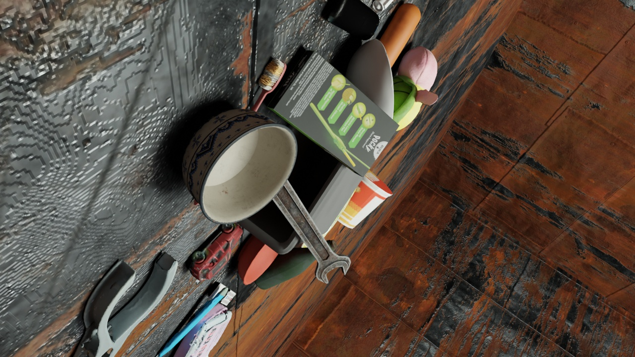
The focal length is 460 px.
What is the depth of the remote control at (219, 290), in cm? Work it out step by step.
Edges: (222, 283), (209, 299)
Physical size parallel to the image plane ~ 3.6 cm
Apparent size = sqrt((222 - 209)**2 + (299 - 283)**2) = 21 px
Depth = focal length * physical size / apparent size = 460 * 3.6 / 21 = 78.9 cm
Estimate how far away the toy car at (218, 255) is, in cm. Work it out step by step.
Edges: (192, 275), (242, 228)
Physical size parallel to the image plane ~ 9.4 cm
Apparent size = sqrt((242 - 192)**2 + (275 - 228)**2) = 69 px
Depth = focal length * physical size / apparent size = 460 * 9.4 / 69 = 62.7 cm
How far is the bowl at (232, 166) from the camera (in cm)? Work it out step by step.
Edges: (182, 163), (294, 163)
Physical size parallel to the image plane ~ 11.1 cm
Apparent size = 294 - 182 = 112 px
Depth = focal length * physical size / apparent size = 460 * 11.1 / 112 = 45.6 cm
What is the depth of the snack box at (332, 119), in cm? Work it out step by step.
Edges: (286, 72), (385, 146)
Physical size parallel to the image plane ~ 14.9 cm
Apparent size = sqrt((385 - 286)**2 + (146 - 72)**2) = 124 px
Depth = focal length * physical size / apparent size = 460 * 14.9 / 124 = 55.3 cm
